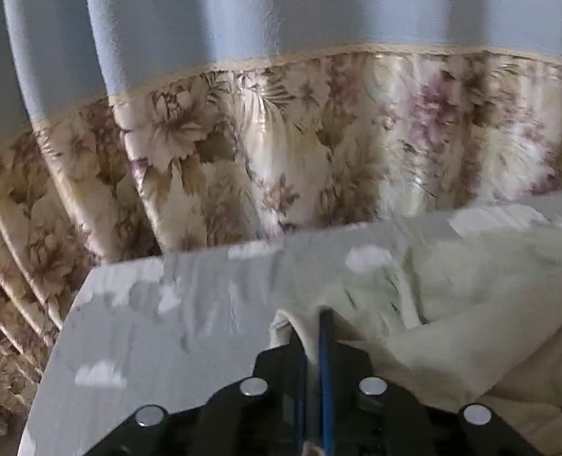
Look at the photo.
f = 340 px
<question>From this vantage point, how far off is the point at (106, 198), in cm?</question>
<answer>about 50.1 centimeters</answer>
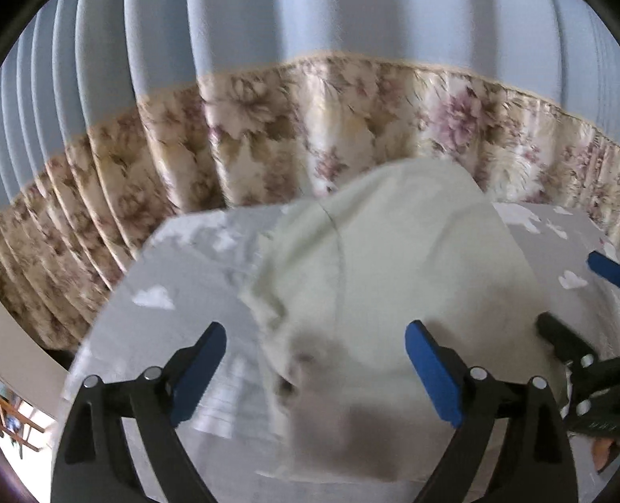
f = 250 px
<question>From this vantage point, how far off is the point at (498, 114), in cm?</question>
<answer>about 37.0 centimeters</answer>
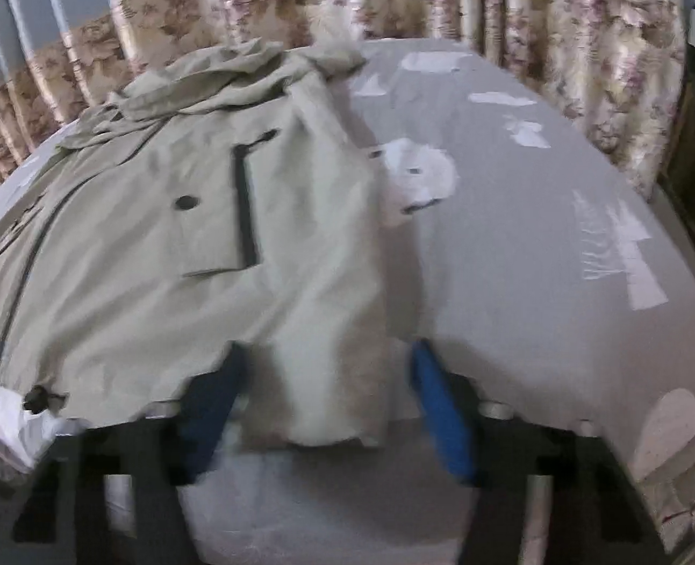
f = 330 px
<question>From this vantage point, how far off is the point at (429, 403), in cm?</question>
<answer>about 9.5 centimeters</answer>
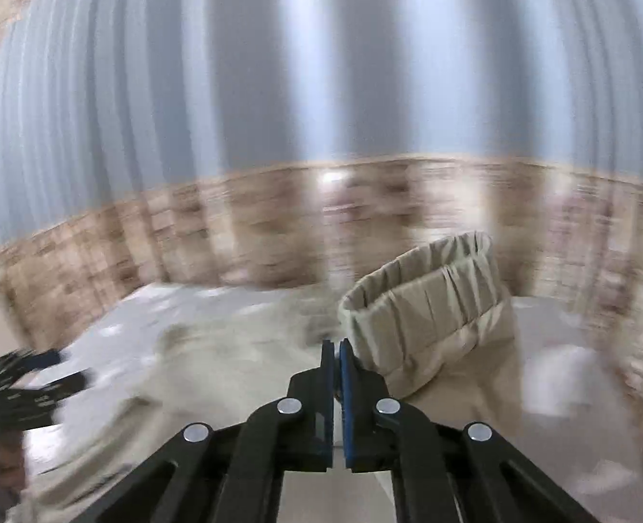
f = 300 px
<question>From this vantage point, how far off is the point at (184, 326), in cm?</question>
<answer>about 47.1 centimeters</answer>
